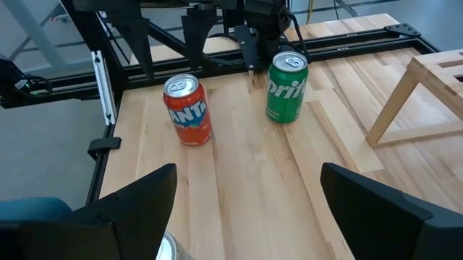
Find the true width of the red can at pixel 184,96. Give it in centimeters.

~6 cm

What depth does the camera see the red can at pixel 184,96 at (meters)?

~0.35 m

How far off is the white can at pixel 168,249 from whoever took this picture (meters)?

~0.20 m

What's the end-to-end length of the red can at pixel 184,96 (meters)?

~0.13 m

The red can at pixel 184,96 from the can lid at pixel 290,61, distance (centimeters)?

~18 cm

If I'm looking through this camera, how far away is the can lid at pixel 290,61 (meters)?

~0.38 m

